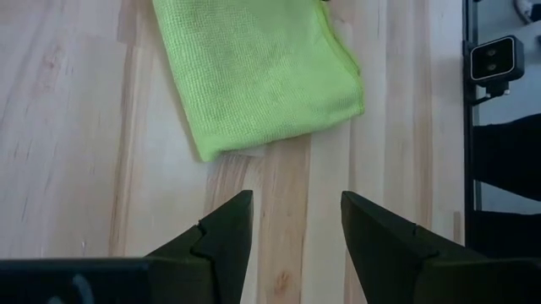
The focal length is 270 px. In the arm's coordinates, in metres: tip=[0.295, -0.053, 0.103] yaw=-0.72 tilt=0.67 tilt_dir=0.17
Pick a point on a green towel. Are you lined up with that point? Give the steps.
Green towel: at (265, 68)
Where the gripper would land if lowered vertically: (225, 200)
Error right in the picture ≈ 0.025 m
Error up in the picture ≈ 0.100 m
Picture right, in the arm's axes = (cos(yaw), sin(yaw)) = (cos(-0.72), sin(-0.72)) = (0.752, -0.659)
Picture up, in the arm's axes = (-sin(yaw), cos(yaw)) = (0.659, 0.752)
Move = error right · picture right + error up · picture up = 0.025 · (0.752, -0.659) + 0.100 · (0.659, 0.752) = (0.085, 0.059) m
Goal = tip + move = (0.295, -0.053) + (0.085, 0.059) = (0.380, 0.006) m
Distance to move = √(0.085² + 0.059²) = 0.103 m
Lined up (within 0.02 m)? 0.103 ≥ 0.02, so no
